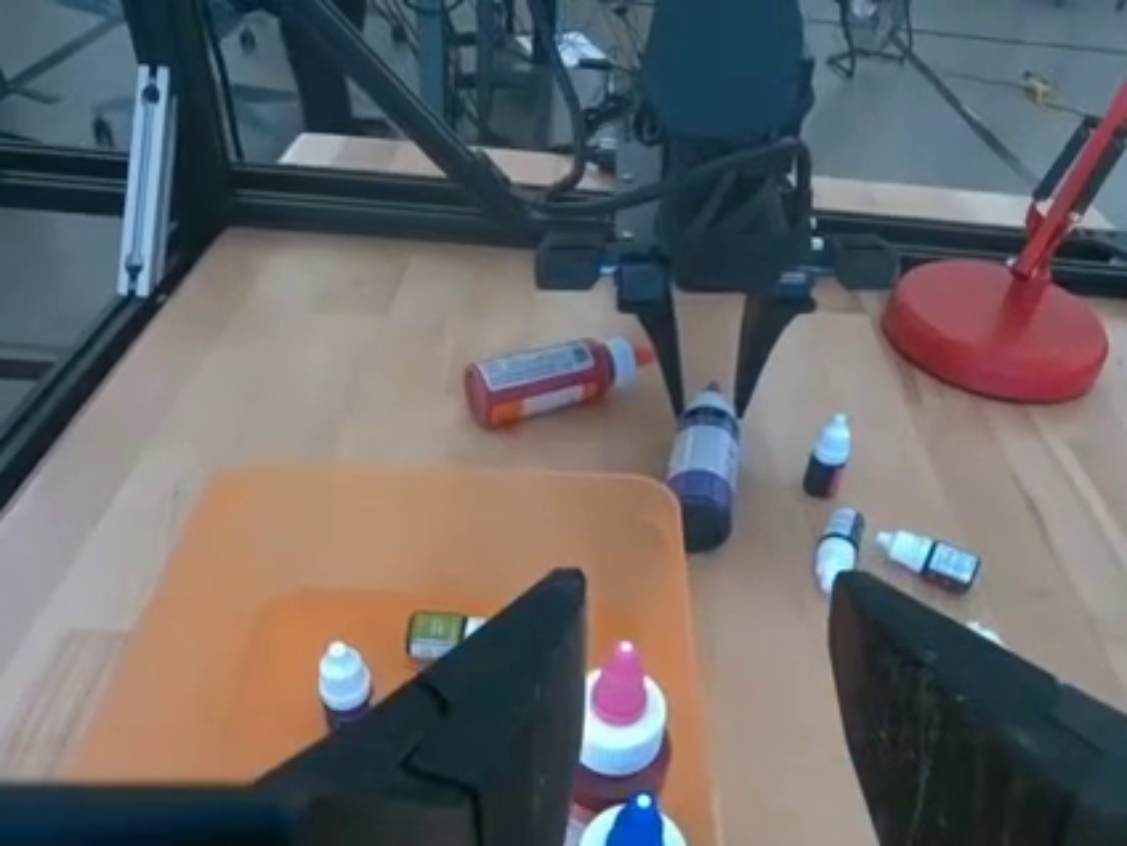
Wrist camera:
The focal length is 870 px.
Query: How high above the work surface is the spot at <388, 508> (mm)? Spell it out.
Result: Forty-four millimetres
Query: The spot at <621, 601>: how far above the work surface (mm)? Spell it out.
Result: Zero millimetres
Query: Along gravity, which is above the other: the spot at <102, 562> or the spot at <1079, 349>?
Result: The spot at <1079, 349>
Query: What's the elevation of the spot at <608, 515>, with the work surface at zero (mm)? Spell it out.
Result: Forty-one millimetres
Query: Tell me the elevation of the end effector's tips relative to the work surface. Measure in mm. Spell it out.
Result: Two hundred eighteen millimetres
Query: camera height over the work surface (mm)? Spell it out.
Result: Three hundred three millimetres
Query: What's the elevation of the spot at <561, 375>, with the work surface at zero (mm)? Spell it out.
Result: Twenty-eight millimetres
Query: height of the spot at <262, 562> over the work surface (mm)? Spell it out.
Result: Nineteen millimetres
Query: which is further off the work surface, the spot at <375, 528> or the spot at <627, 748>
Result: The spot at <627, 748>
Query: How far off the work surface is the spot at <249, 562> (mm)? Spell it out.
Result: Twenty-four millimetres
